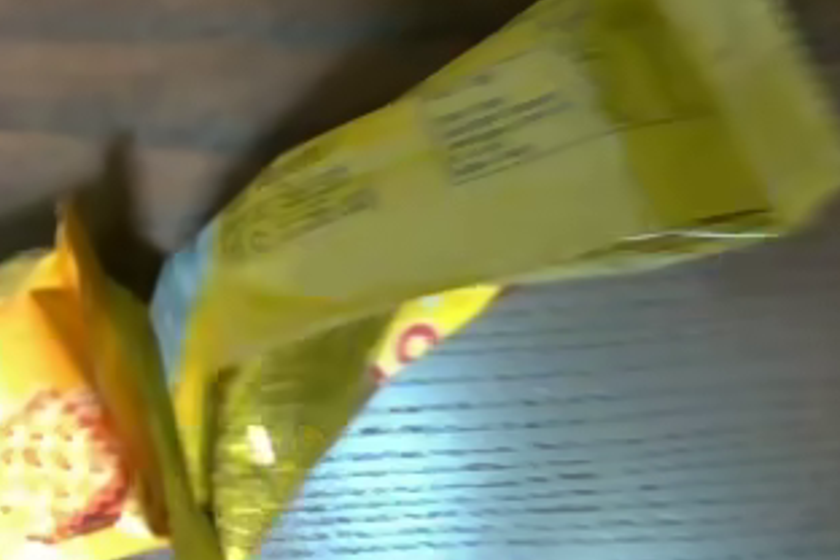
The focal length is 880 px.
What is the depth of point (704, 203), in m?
0.103
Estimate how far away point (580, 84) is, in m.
0.110
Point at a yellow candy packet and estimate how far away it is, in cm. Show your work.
Location: (623, 141)
Opposite edges: (175, 412), (788, 32)
Apparent size = sqrt((788 - 175)**2 + (412 - 32)**2) = 721 px
Physical size ~ 9.3 cm
Distance from the camera = focal length * physical size / apparent size = 880 * 9.3 / 721 = 11.4 cm
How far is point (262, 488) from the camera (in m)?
0.124
